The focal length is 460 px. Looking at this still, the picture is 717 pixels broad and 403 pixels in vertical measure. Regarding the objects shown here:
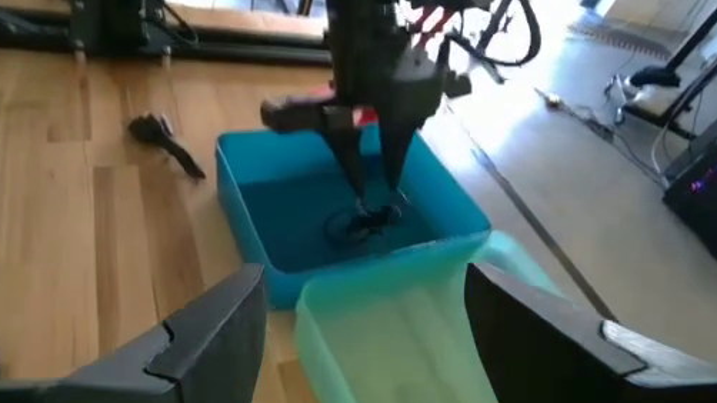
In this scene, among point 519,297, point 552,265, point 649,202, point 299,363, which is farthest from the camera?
point 649,202

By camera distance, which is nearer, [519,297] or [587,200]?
[519,297]

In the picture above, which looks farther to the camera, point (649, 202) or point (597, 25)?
point (597, 25)

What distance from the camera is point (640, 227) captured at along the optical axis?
8.035ft

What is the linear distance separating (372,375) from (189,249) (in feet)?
0.679

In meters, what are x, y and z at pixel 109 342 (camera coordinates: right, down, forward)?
(-0.197, 0.111, 0.352)

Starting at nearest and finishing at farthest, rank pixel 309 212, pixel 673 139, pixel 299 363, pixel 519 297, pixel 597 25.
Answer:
pixel 519 297 < pixel 299 363 < pixel 309 212 < pixel 673 139 < pixel 597 25

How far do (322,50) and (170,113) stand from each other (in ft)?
1.048

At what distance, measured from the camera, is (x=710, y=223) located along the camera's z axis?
243.1 cm

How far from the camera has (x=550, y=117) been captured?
3.078 m

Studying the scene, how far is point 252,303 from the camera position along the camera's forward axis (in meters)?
0.087

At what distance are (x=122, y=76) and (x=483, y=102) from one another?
2616mm

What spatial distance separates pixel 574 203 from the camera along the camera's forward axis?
2427 millimetres

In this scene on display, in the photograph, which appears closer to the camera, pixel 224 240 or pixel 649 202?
pixel 224 240

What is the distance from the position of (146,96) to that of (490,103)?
2.676 metres

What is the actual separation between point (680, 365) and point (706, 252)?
9.702 feet

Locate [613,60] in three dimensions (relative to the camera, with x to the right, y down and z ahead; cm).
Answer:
(220.8, -122.4, 413.4)

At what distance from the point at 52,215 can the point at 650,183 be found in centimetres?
315.4

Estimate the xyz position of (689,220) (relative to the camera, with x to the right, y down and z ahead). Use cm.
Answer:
(174.2, 10.2, 253.5)

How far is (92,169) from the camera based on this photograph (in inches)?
18.40

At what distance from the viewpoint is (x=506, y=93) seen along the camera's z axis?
10.326 feet

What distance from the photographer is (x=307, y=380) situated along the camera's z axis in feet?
1.272

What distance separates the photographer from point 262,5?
286.1cm
